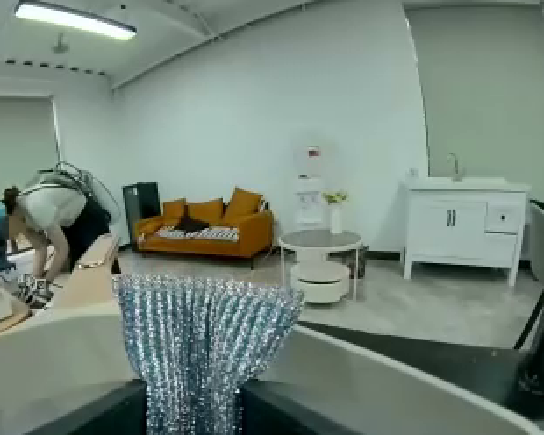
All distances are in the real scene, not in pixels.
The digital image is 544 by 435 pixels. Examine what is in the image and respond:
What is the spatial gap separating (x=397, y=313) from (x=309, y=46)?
8.403 ft

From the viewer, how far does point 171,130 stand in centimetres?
338.8

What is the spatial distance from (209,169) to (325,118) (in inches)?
58.83

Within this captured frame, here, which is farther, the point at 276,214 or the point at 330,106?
the point at 276,214

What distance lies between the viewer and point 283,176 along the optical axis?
2.993m

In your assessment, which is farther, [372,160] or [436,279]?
[372,160]

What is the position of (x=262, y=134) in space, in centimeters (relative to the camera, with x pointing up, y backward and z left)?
(93.2, -297.9, 8.6)

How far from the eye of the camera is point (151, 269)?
283.0 cm

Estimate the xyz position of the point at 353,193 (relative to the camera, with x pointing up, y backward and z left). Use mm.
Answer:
(243, -2771, -827)

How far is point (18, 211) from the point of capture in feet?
3.222

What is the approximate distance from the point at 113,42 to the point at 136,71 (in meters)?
0.635

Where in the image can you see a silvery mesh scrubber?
(192, 400)

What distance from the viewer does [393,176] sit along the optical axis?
102.82 inches

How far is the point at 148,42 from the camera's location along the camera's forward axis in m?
2.916

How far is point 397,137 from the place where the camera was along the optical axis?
254.0 cm

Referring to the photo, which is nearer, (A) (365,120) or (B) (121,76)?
(A) (365,120)

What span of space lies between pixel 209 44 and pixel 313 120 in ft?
5.235

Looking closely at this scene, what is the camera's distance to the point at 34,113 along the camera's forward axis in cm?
255.4
